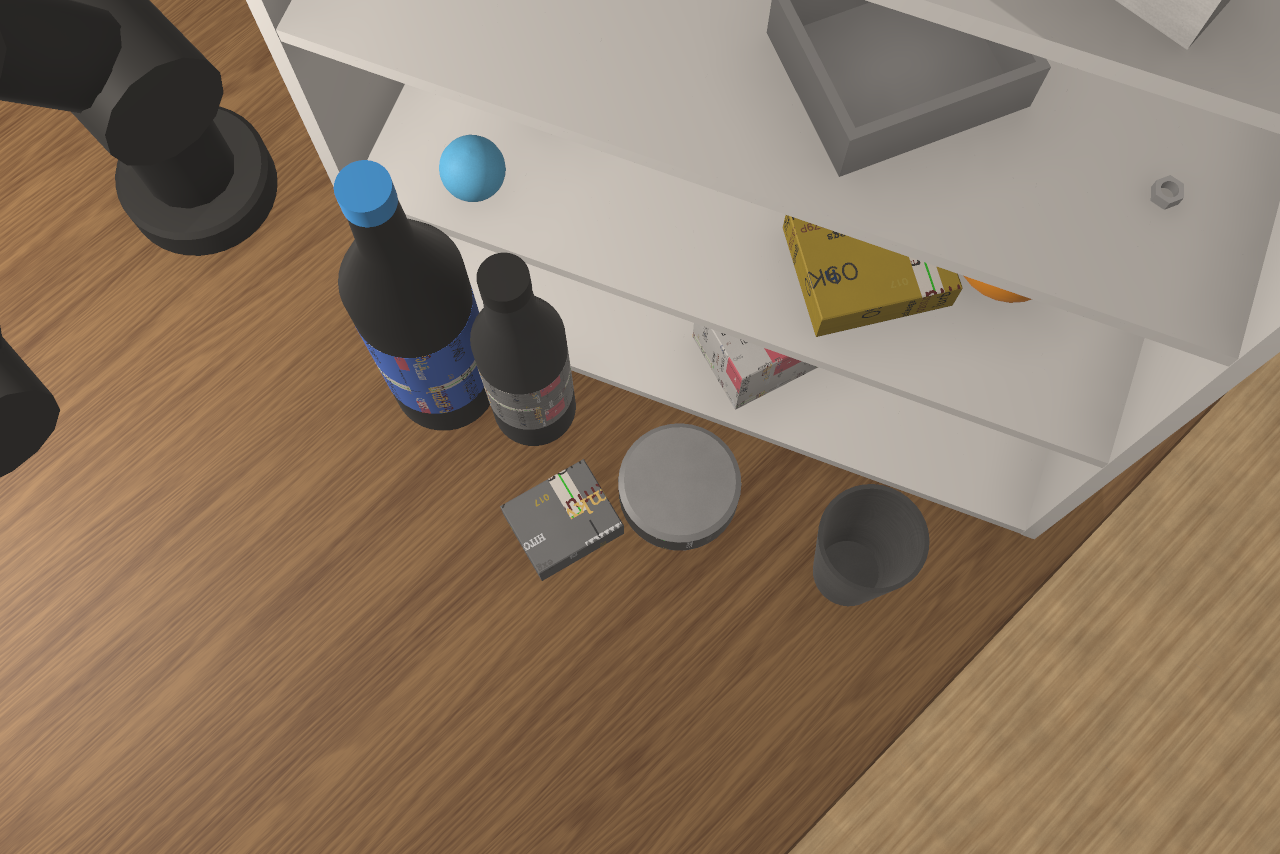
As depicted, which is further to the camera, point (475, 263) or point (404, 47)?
point (475, 263)

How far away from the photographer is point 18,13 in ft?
2.41

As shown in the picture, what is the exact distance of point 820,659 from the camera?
90.2cm

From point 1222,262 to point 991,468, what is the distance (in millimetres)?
344

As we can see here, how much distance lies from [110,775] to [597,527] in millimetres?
365

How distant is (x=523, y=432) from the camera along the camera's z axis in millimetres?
917

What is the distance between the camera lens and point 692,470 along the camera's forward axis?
0.91 meters

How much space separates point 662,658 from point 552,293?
10.98 inches

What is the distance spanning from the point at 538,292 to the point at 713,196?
21.0cm

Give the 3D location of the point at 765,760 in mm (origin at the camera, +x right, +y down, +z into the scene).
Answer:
(84, 224, 881)

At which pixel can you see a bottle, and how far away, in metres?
(409,302), 0.755 metres

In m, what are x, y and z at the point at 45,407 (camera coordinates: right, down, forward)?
(-0.369, -0.012, 0.816)

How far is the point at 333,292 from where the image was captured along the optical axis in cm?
98.3

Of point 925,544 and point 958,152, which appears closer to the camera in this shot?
point 958,152

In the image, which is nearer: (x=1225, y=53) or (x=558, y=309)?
(x=1225, y=53)

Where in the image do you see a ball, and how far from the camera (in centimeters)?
(472, 168), 77.0 centimeters

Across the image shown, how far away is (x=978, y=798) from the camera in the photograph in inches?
69.57

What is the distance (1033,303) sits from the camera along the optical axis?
78.4 cm

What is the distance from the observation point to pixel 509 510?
0.90 meters
